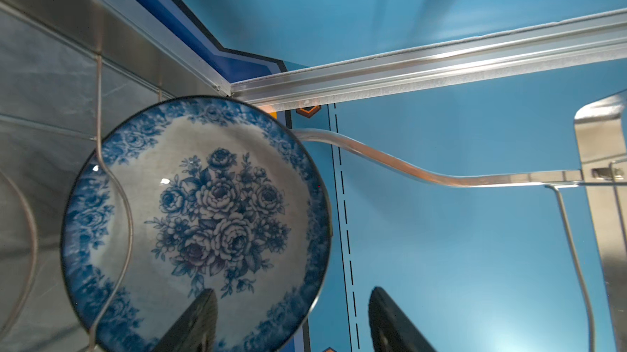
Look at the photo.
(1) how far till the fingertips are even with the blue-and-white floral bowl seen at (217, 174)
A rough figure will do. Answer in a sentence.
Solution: The axial distance from the jaws to the blue-and-white floral bowl seen at (217, 174) is 7 cm.
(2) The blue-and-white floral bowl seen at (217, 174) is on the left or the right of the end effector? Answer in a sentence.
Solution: In this image, the blue-and-white floral bowl seen at (217, 174) sits on the gripper's left.
